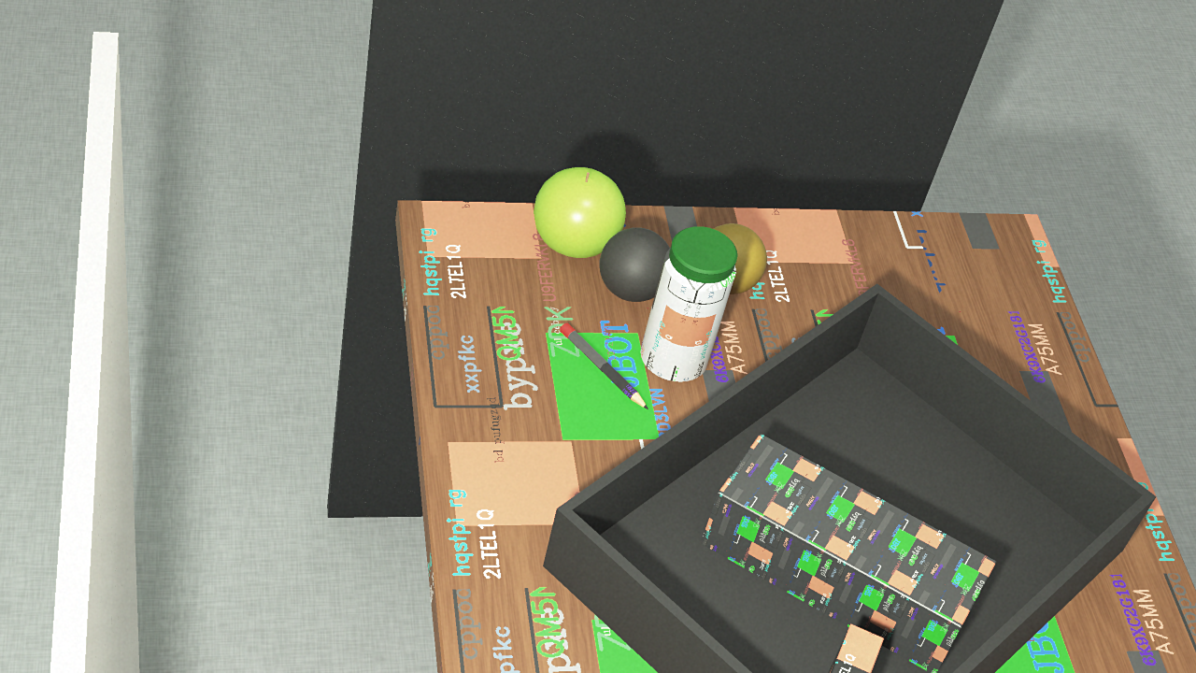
depth check: the pencil @ (602, 365) vs pixel (1141, 429), which is farther
Return JSON.
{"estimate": "pixel (1141, 429)"}
How far apart are the jar @ (689, 304) and pixel (684, 530) in real space, point to point? (in meters) Return JSON.
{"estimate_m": 0.19}
Estimate the true distance between pixel (1141, 429) and the ball @ (633, 264). (in meters) Return JSON.
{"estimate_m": 1.45}
distance camera pixel (684, 530)
(in meters) Return JSON.
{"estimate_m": 1.50}
